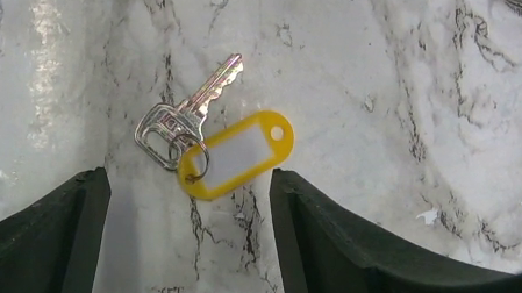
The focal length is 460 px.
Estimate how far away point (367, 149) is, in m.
0.186
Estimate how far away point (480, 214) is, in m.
0.189
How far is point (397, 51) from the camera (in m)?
0.191
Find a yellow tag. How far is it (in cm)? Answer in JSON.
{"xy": [255, 143], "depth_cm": 17.9}
